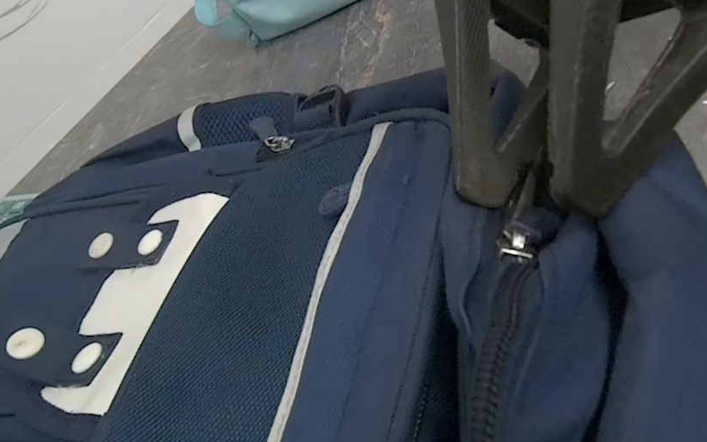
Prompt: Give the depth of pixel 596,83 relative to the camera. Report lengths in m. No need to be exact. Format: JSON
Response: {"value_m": 0.12}

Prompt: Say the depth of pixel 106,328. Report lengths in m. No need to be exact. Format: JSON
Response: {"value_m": 0.31}

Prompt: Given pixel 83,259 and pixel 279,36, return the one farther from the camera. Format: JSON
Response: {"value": "pixel 279,36"}

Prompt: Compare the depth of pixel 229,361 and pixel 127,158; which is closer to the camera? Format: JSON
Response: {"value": "pixel 229,361"}

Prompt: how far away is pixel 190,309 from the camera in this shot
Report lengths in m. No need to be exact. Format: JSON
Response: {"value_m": 0.28}

